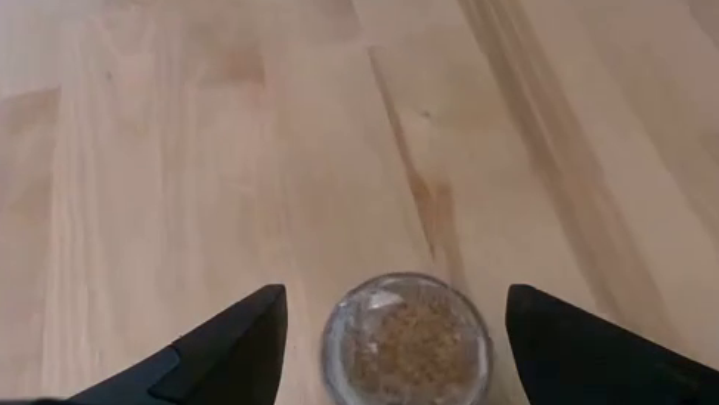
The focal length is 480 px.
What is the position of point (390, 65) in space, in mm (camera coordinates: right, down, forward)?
(13, -59, 211)

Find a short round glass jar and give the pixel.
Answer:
(406, 358)

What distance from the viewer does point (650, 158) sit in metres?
0.18

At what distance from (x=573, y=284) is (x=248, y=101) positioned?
14.6 cm

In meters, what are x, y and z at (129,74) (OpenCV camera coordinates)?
(-0.105, -0.058, 0.218)

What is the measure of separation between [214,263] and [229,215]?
0.065ft

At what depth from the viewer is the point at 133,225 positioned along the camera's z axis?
0.594 feet

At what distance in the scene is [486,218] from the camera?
0.17 meters

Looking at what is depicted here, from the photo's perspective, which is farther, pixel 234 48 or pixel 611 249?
pixel 234 48

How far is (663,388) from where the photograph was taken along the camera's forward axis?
6.1cm

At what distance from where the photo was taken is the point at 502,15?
0.22 m

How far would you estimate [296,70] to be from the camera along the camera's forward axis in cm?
21.3

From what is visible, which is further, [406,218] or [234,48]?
[234,48]

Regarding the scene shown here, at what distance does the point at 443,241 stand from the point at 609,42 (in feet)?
0.39

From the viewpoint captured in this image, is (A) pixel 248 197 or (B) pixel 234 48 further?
(B) pixel 234 48

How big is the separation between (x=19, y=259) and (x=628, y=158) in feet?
0.77

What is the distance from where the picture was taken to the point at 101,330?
0.16 m

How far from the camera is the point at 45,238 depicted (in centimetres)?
18.0
